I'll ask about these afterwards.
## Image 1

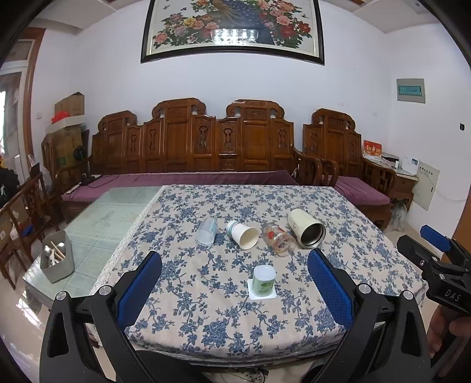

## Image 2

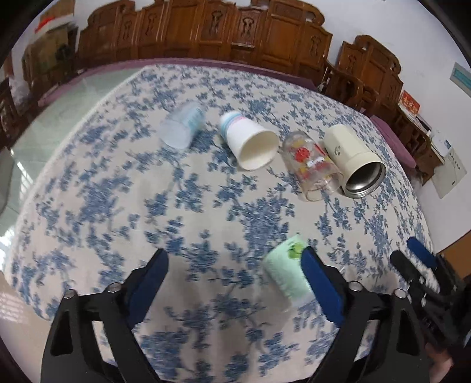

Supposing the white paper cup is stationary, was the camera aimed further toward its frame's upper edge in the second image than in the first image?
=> No
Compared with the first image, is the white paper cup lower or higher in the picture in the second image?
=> Higher
